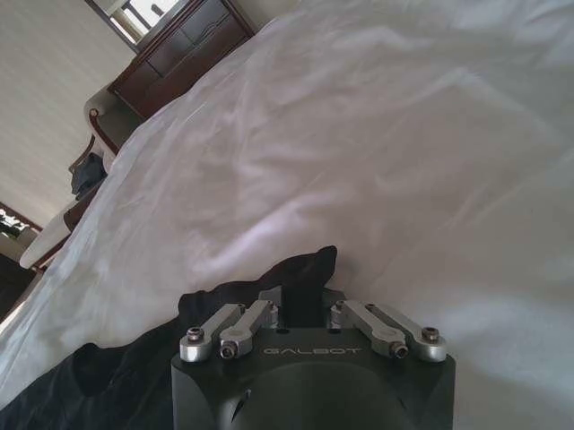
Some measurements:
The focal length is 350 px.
Can you tell if the spot at pixel (232,184) is closer to the camera than the spot at pixel (102,129)?
yes
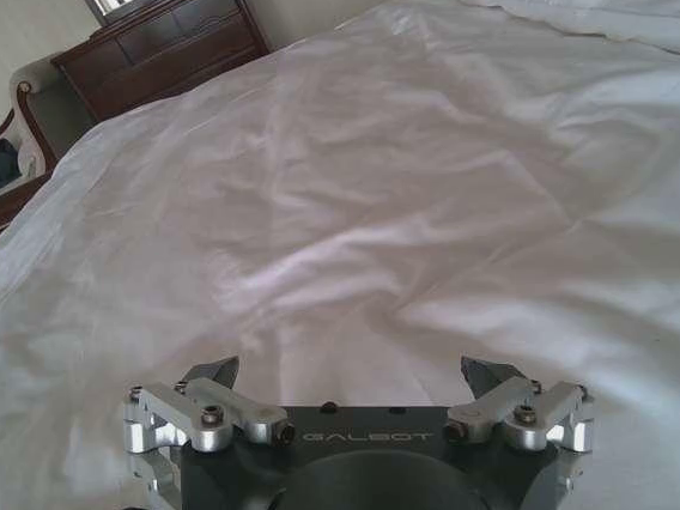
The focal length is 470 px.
Can you tell if the spot at pixel (111,420) is closer to the camera than the spot at pixel (641,366)?
no
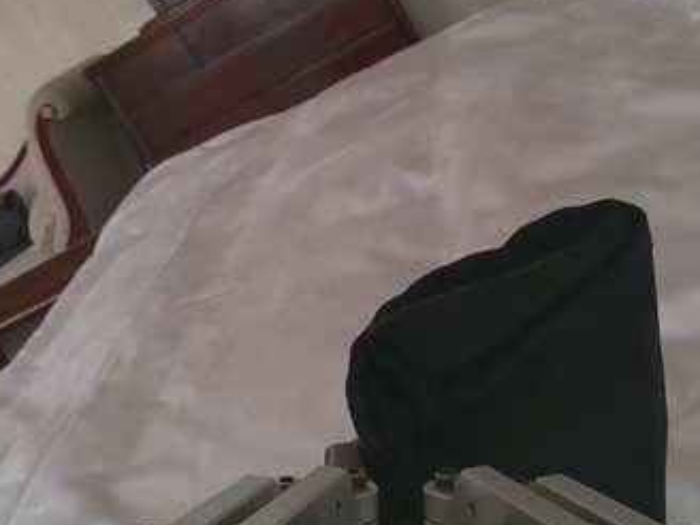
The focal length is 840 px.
Can you tell if the spot at pixel (16,88) is closer to the camera than the spot at pixel (71,124)?
no
